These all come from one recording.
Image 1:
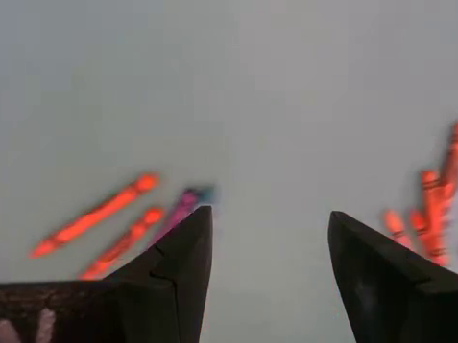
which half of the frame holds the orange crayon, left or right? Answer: left
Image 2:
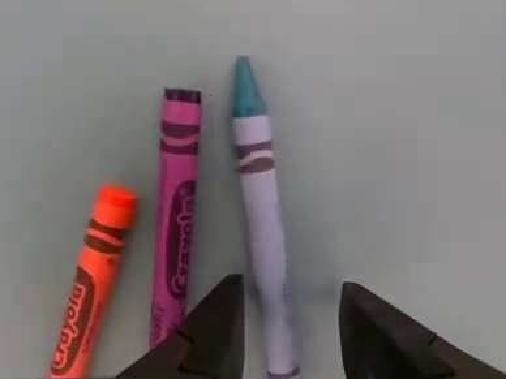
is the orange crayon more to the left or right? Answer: left
